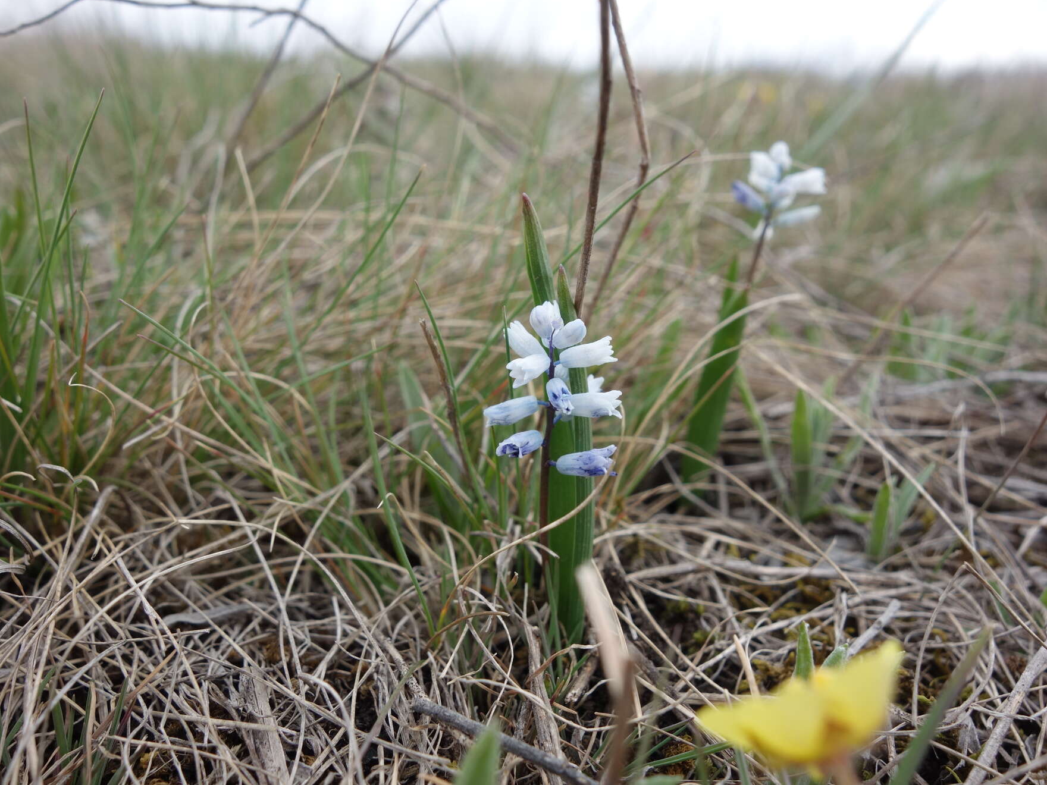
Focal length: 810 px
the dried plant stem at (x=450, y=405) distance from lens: 21.1 centimetres
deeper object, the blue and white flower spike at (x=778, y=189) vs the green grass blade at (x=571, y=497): the blue and white flower spike
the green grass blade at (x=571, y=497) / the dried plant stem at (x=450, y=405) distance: 3.9 centimetres
